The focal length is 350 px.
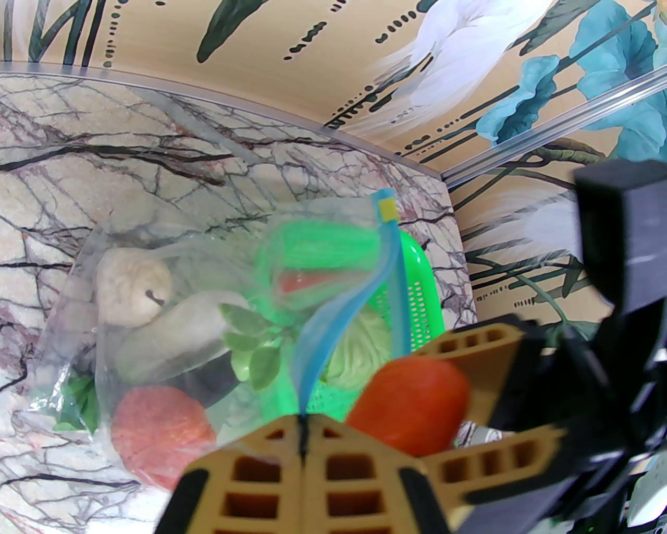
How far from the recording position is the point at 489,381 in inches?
5.18

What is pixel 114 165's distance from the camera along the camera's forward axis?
319 millimetres

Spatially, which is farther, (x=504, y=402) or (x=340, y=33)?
(x=340, y=33)

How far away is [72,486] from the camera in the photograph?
0.199 meters

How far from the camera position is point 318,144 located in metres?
0.527

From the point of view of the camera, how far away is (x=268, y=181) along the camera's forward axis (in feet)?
1.453

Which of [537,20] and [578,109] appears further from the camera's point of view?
[578,109]

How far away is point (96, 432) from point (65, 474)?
5.9 cm

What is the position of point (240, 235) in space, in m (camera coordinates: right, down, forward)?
(-0.071, -0.024, 0.393)

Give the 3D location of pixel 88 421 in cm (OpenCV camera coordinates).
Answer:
(-19.0, 14.6, 23.5)

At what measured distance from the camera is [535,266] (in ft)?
2.139

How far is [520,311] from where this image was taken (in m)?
0.675

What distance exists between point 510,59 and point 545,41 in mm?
79

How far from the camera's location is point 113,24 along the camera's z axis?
0.924ft

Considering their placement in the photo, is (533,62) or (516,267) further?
(516,267)

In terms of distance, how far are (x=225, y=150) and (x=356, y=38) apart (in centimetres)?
22.8

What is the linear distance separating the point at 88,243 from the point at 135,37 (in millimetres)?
252

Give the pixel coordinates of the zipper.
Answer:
(338,318)
